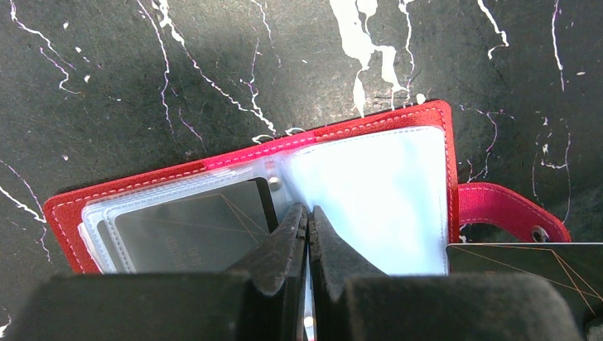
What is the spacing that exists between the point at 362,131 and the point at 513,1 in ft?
0.264

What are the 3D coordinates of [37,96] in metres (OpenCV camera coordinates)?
(-0.087, -0.025, 0.120)

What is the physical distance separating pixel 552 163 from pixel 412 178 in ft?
0.266

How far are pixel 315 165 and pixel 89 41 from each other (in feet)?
0.290

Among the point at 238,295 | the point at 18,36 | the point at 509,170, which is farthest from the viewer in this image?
the point at 509,170

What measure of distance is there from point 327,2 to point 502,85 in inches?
3.33

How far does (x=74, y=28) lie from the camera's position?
116mm

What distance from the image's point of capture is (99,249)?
13.8 centimetres

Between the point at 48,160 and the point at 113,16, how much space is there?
0.055 meters

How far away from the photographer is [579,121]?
16.5cm

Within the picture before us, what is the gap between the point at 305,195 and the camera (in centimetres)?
14.5

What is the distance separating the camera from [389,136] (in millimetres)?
141

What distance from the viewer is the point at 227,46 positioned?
4.96 inches

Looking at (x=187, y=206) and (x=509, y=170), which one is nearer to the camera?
(x=187, y=206)

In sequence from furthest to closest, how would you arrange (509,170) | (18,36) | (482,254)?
(509,170), (482,254), (18,36)

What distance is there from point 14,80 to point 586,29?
0.222 m

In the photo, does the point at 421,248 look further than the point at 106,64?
Yes

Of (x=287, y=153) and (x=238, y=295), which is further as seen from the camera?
(x=287, y=153)

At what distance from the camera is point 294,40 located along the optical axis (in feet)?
0.425

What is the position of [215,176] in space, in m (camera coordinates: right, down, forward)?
(-0.033, 0.002, 0.138)

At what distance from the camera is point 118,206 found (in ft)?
0.443

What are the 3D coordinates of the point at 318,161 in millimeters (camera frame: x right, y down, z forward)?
(7, -3, 142)

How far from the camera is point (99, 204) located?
5.27 inches
